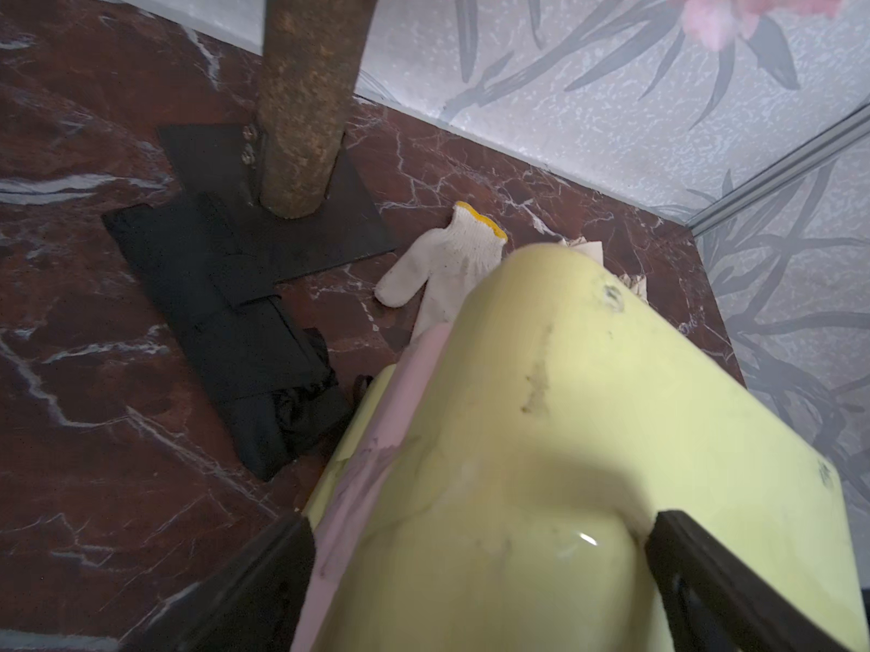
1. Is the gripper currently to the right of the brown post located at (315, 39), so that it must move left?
yes
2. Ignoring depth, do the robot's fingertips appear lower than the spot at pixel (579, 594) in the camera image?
No.
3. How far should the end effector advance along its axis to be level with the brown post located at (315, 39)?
16.8 centimeters forward.
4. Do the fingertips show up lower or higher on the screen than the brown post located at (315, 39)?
Lower.
